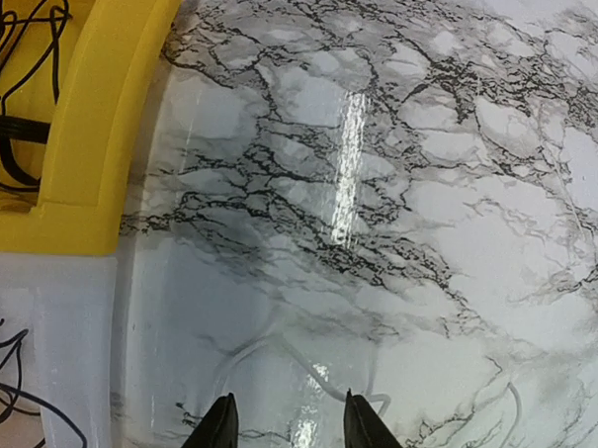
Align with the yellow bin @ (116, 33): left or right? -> The answer is left.
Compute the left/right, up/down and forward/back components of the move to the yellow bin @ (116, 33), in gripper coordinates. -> It's 5.5 centimeters to the left, 11.1 centimeters up and 3.9 centimeters forward.
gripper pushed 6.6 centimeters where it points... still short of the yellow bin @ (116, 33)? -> no
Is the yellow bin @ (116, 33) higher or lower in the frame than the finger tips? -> In the frame, the yellow bin @ (116, 33) appears higher than the finger tips.
